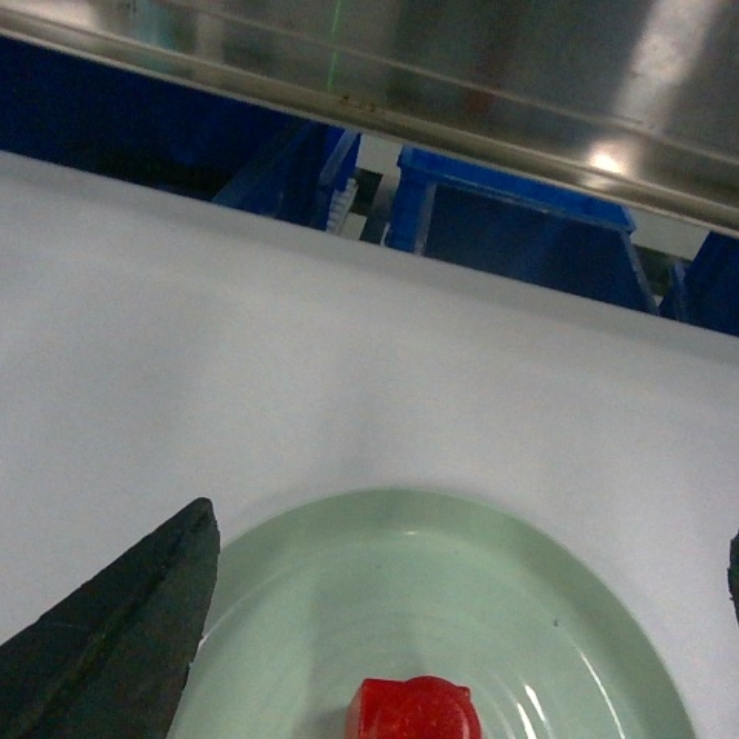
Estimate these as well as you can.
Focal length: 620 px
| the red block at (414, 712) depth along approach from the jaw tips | 10 millimeters |
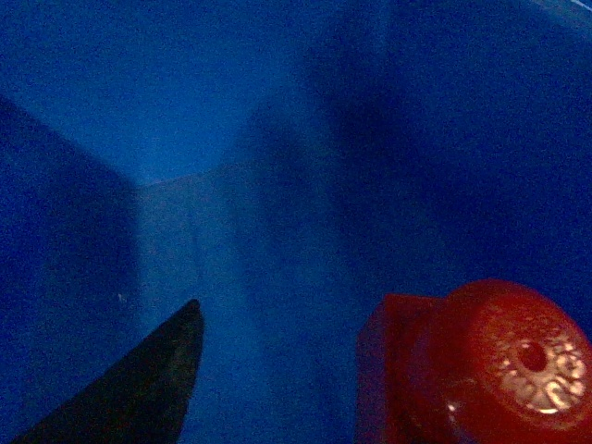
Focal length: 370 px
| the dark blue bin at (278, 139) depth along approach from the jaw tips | 269 millimeters |
